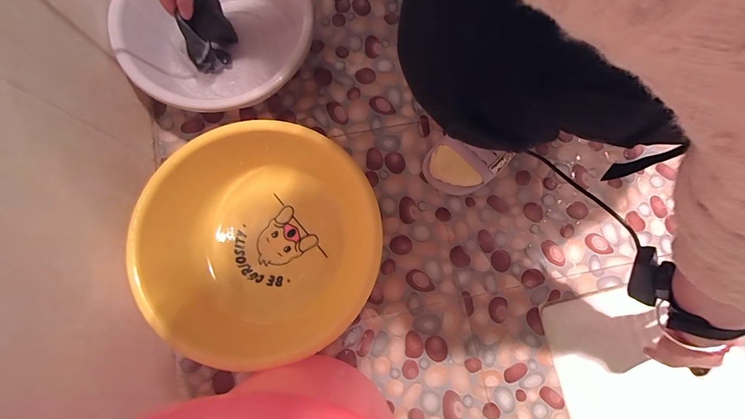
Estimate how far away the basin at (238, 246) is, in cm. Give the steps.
Edge pixels: (126, 246), (382, 246)
Real span ≈ 35.2 cm
Span in pixels = 382 - 126 = 256 px
Focal length ≈ 330 px
Depth = focal length × real span / span in pixels = 330 × 35.2 / 256 = 45.4 cm
